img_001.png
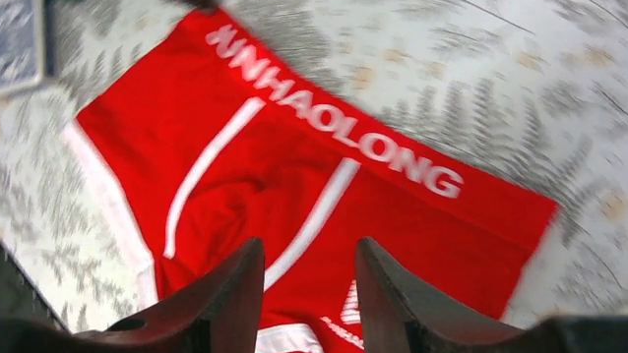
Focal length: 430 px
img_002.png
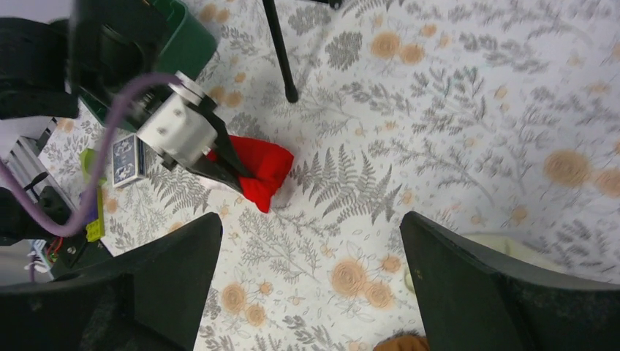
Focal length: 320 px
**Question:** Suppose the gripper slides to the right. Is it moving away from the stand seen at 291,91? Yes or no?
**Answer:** Yes.

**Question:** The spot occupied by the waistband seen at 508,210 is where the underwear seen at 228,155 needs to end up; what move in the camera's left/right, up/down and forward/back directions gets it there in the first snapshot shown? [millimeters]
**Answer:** right 192; down 41; back 57

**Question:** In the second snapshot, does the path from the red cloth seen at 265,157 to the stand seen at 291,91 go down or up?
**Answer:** up

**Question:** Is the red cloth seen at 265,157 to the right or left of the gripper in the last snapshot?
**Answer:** left

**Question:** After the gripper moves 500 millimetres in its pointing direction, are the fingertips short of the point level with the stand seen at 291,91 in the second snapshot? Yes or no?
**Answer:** No.

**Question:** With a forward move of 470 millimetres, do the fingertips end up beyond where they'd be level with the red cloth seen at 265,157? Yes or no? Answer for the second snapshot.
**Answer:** Yes.

